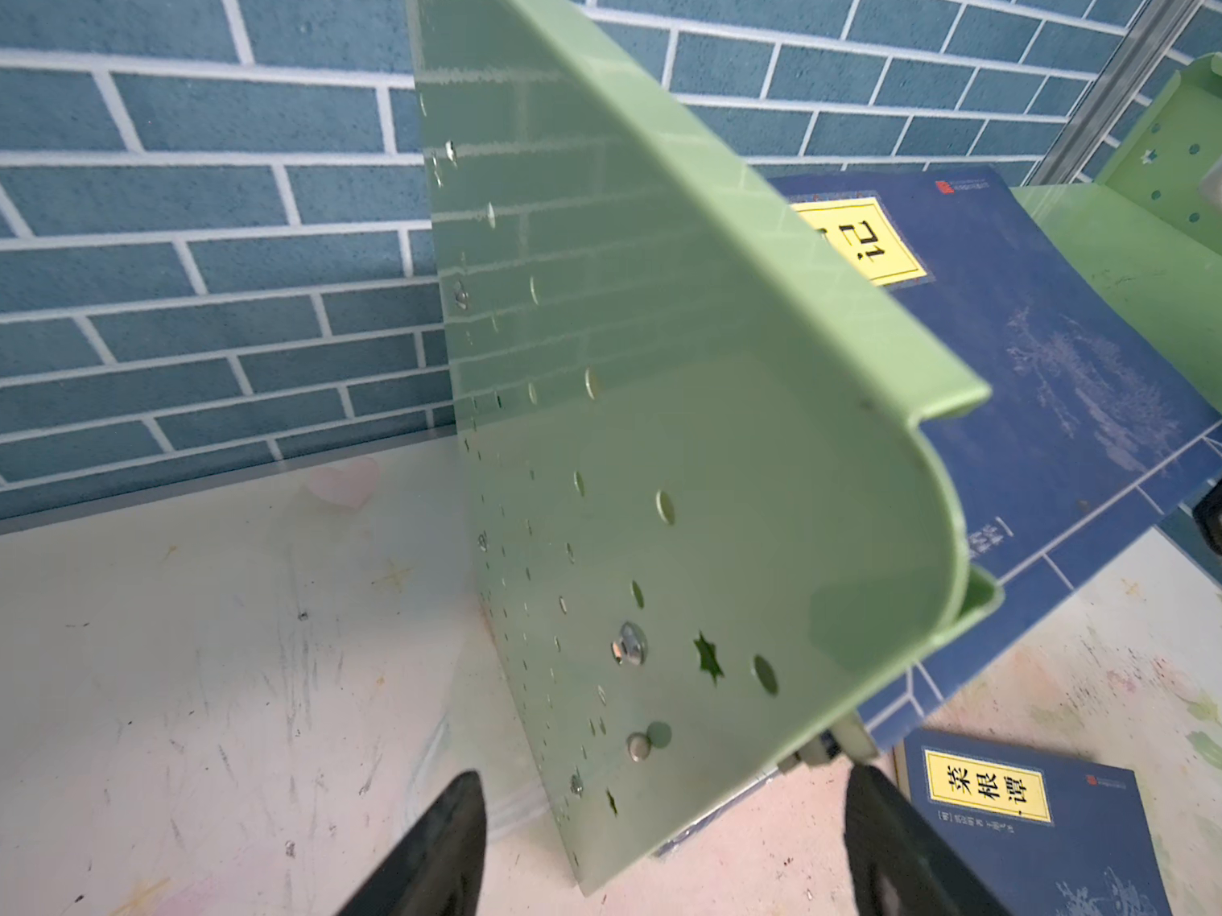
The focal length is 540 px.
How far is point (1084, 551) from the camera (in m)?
0.124
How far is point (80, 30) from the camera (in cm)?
24.7
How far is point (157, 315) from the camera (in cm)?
34.2
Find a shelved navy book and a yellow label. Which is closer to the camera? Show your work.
Shelved navy book: pixel (1094, 438), depth ≈ 14.7 cm
Yellow label: pixel (970, 783), depth ≈ 39.6 cm
Depths: 14.7 < 39.6
Answer: shelved navy book
